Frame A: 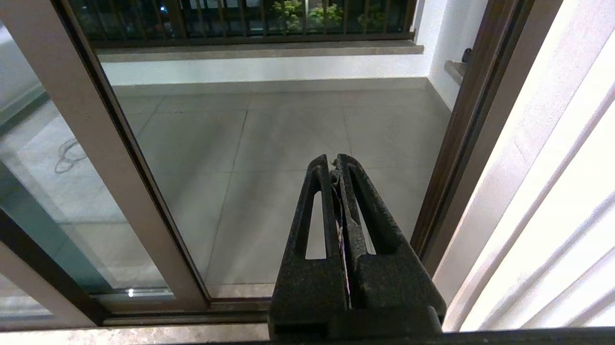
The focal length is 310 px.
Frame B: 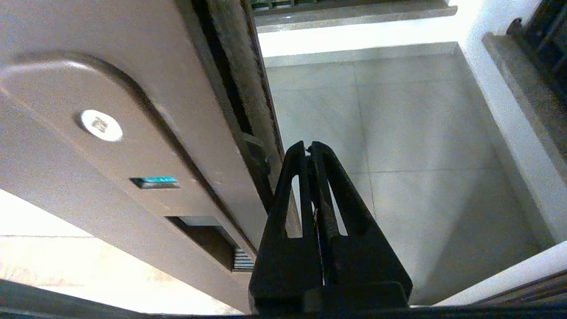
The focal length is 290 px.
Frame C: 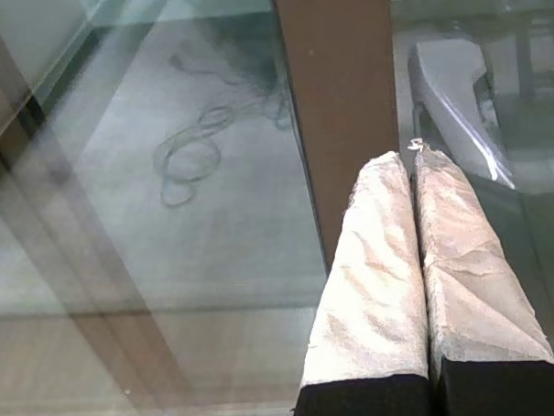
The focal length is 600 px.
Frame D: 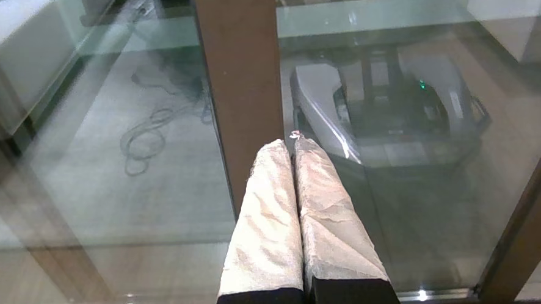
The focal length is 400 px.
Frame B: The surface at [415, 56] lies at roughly 166 cm from the camera.
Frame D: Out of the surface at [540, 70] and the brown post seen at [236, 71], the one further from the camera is the surface at [540, 70].
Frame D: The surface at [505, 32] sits 50 cm from the camera.
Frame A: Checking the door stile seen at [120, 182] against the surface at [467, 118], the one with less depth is the surface at [467, 118].
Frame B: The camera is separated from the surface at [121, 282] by 118 cm.
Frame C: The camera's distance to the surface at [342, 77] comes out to 48 cm.
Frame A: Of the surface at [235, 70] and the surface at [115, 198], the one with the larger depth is the surface at [235, 70].
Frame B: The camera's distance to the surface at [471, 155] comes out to 132 cm.
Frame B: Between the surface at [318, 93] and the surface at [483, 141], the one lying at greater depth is the surface at [318, 93].
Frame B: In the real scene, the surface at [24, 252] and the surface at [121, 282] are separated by 56 cm, point to point.
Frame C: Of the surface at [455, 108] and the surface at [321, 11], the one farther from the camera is the surface at [455, 108].
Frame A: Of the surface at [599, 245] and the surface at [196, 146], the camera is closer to the surface at [599, 245].
